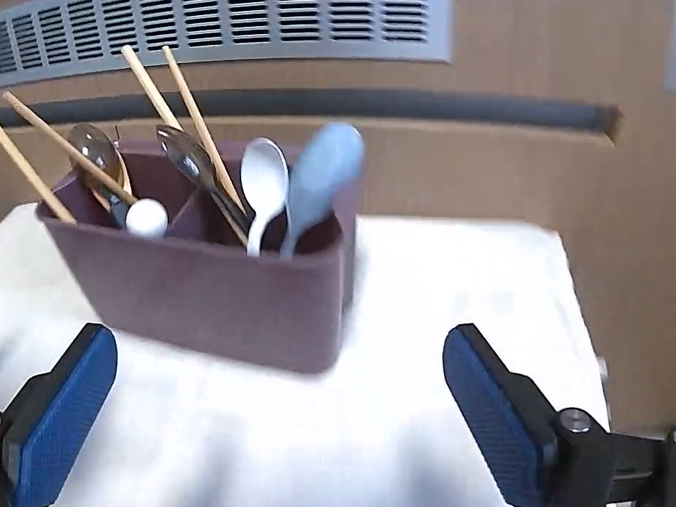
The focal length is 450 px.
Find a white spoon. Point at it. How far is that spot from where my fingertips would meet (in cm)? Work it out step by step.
Where the fingertips would meet: at (282, 326), depth: about 12.9 cm
White spoon: at (266, 175), depth: about 25.6 cm
Ahead = object depth - fingertip depth = 25.6 - 12.9 = 12.7 cm
Right of the fingertips: about -0.8 cm
Down from the fingertips: about -5.2 cm
Distance = sqrt(ahead^2 + right^2 + down^2) = sqrt(12.7^2 + (-0.8)^2 + (-5.2)^2) = 13.7 cm
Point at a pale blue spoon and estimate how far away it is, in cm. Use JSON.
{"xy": [324, 172], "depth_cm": 22.7}
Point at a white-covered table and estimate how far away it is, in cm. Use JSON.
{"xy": [282, 494], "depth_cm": 18.4}
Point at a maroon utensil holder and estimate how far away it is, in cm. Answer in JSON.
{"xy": [209, 283], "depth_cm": 22.2}
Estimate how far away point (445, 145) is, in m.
0.336
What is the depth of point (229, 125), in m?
0.372
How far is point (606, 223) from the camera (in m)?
0.332
